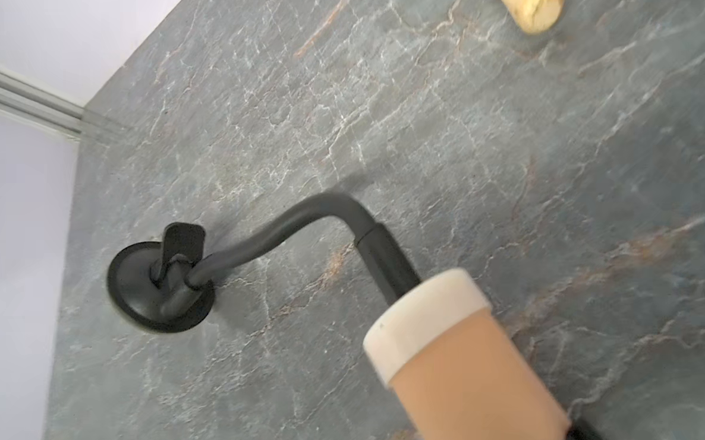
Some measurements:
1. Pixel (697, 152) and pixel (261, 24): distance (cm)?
33.9
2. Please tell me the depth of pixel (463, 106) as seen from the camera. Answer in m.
0.215
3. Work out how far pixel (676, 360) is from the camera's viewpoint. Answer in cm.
12.7
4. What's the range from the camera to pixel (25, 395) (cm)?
49.3
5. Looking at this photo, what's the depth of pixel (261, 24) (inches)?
14.7
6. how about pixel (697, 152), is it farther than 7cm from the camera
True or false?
true
